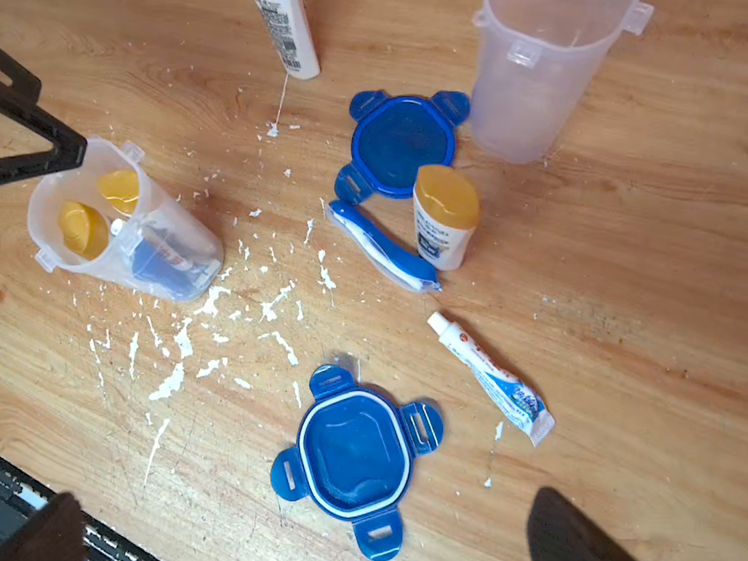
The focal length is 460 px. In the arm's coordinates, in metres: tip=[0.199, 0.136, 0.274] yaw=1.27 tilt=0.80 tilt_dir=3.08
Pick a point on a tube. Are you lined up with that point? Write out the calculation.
Tube: pixel (510, 393)
Spot straight below the gripper: (392, 440)
Error right in the image ≈ 0.082 m
Error up in the image ≈ 0.031 m
Image right, in the arm's axes = (cos(yaw), sin(yaw)) = (cos(1.27), sin(1.27)) = (0.296, 0.955)
Image up, in the arm's axes = (-sin(yaw), cos(yaw)) = (-0.955, 0.296)
Move = error right × image right + error up × image up = 0.082 × (0.296, 0.955) + 0.031 × (-0.955, 0.296) = (-0.005, 0.087) m
Goal = tip + move = (0.199, 0.136) + (-0.005, 0.087) = (0.194, 0.223) m
Length of the move = √((-0.005)² + 0.087²) = 0.087 m
Lined up (within 0.02 m)? 0.087 ≥ 0.02, so no
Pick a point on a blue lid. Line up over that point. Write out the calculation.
Blue lid: pixel (405, 139)
Spot straight below the gripper: (392, 440)
Error right in the image ≈ 0.022 m
Error up in the image ≈ 0.223 m
Image right, in the arm's axes = (cos(yaw), sin(yaw)) = (cos(1.27), sin(1.27)) = (0.296, 0.955)
Image up, in the arm's axes = (-sin(yaw), cos(yaw)) = (-0.955, 0.296)
Move = error right × image right + error up × image up = 0.022 × (0.296, 0.955) + 0.223 × (-0.955, 0.296) = (-0.206, 0.087) m
Goal = tip + move = (0.199, 0.136) + (-0.206, 0.087) = (-0.007, 0.223) m
Length of the move = √((-0.206)² + 0.087²) = 0.224 m
Lined up to begin with (within 0.02 m)? 0.224 ≥ 0.02, so no
